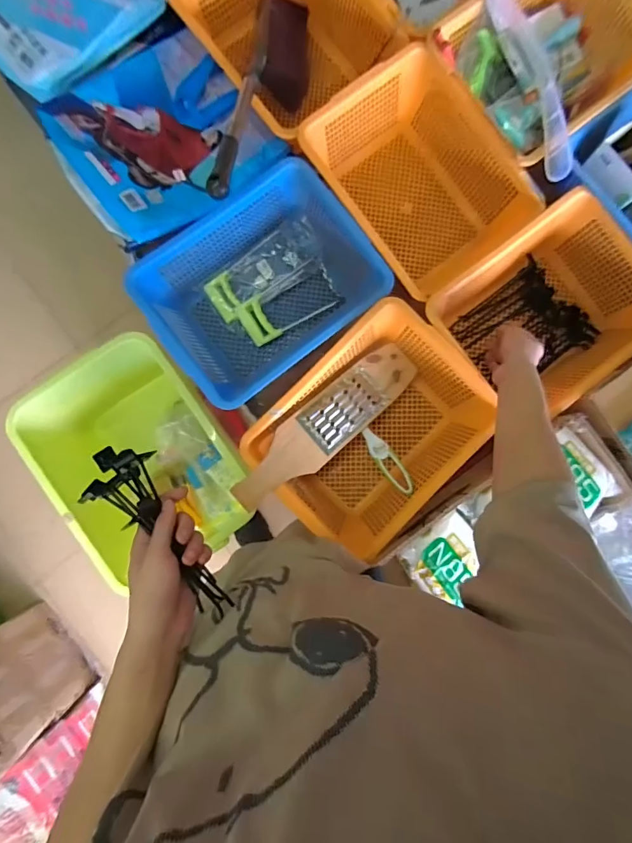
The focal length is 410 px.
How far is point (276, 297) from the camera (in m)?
0.666
